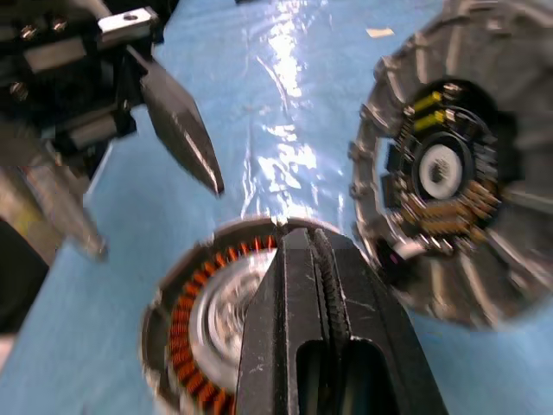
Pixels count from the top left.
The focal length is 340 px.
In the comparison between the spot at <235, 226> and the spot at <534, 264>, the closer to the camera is the spot at <534, 264>.
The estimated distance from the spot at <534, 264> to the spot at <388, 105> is 2.9 inches.
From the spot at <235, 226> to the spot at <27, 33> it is 4.2 inches.
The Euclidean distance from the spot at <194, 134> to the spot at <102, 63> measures 2.2 inches.
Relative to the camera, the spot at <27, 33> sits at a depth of 4.5 inches.
